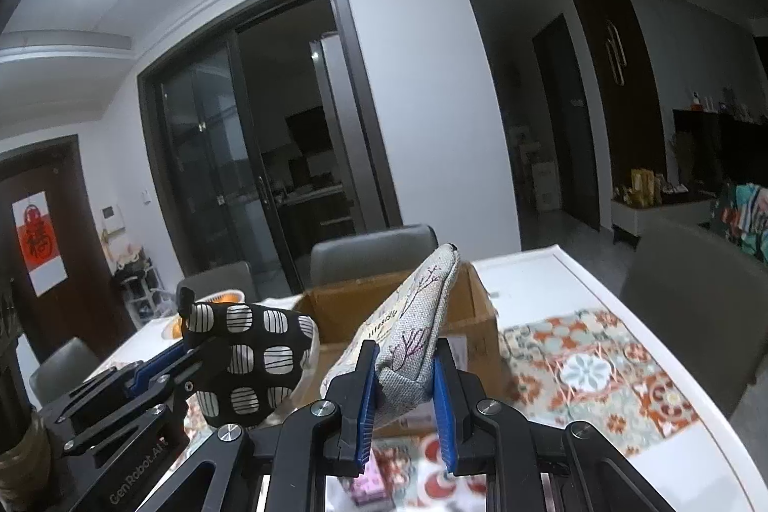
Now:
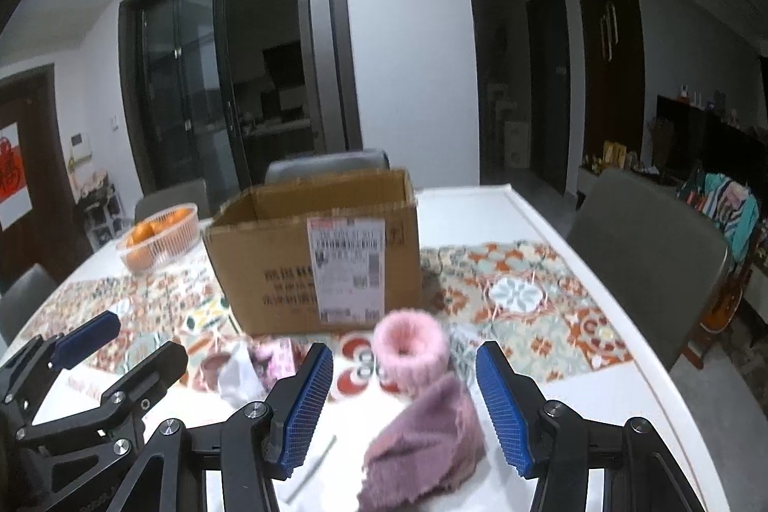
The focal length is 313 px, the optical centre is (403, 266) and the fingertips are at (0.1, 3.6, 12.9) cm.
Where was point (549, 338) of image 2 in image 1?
[623, 414]
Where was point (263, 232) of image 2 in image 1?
[336, 350]
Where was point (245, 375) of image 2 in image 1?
[332, 490]
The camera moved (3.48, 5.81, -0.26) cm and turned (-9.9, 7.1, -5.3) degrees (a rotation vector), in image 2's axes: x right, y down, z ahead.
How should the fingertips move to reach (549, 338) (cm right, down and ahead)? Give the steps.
Match in image 1: (623, 414)
Lens distortion: too large to triangulate
Depth ≈ 31.6 cm
Right of the camera ≈ 16.4 cm
Down from the camera ≈ 8.1 cm
Offset = (right, down, depth) − fingertips = (16.4, 8.1, 31.6) − (0.1, 3.6, 12.9) = (16.3, 4.5, 18.7) cm
Would the fingertips close on that exact spot? no
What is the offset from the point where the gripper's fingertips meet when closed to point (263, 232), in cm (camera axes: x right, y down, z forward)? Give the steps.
Match in image 1: (336, 350)
Lens distortion: too large to triangulate
Depth ≈ 27.9 cm
Right of the camera ≈ -13.4 cm
Down from the camera ≈ -3.2 cm
Offset = (right, down, depth) − fingertips = (-13.4, -3.2, 27.9) − (0.1, 3.6, 12.9) = (-13.5, -6.8, 15.0) cm
Would the fingertips close on that exact spot? no
